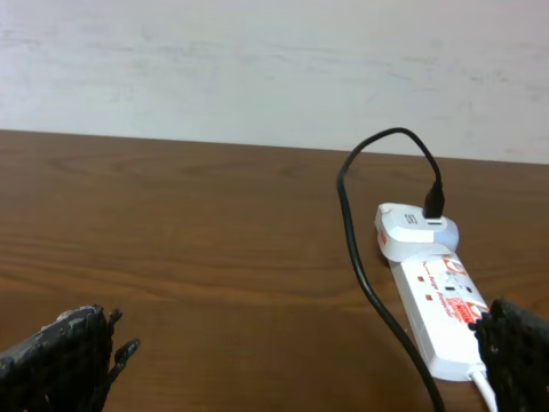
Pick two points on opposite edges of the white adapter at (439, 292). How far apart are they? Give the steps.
Actual span: about 16.0 cm
Opposite edges: (406, 205), (472, 379)
Span in pixels = sqrt((472 - 406)^2 + (379 - 205)^2) = 186 px
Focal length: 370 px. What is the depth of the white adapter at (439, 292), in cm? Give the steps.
Depth = focal length * actual span / span in pixels = 370 * 16.0 / 186 = 31.8 cm
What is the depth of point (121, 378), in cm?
25.9
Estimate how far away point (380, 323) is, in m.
0.317
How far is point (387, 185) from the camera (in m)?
0.532
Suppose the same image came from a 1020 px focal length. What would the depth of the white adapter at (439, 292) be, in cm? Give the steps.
Depth = focal length * actual span / span in pixels = 1020 * 16.0 / 186 = 87.7 cm
